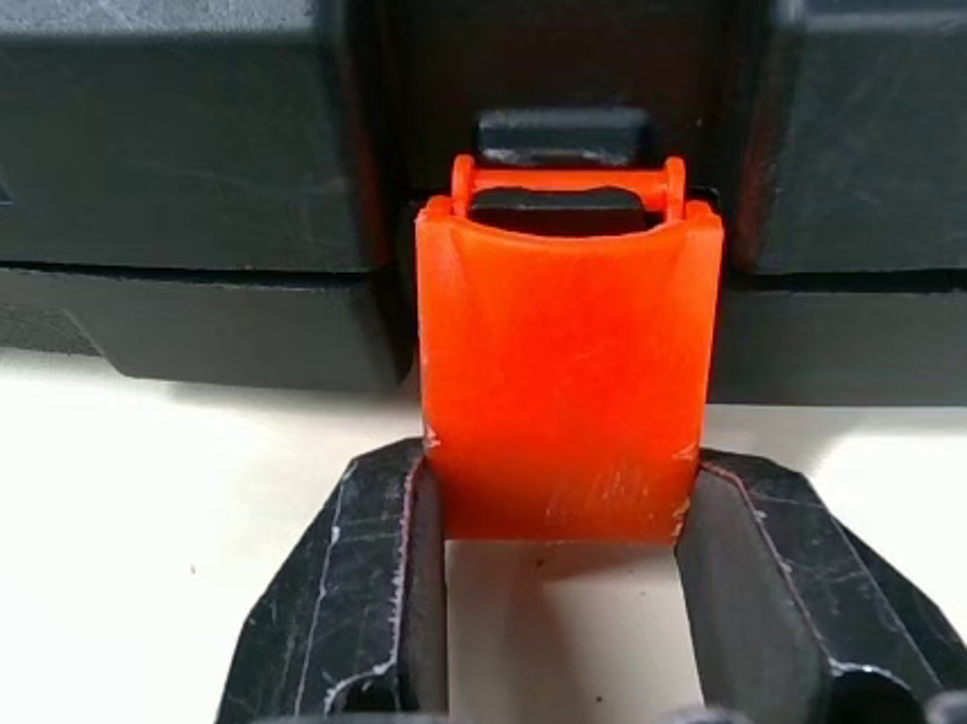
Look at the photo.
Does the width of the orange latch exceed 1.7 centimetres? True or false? True.
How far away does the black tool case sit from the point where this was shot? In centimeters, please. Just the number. 7.4
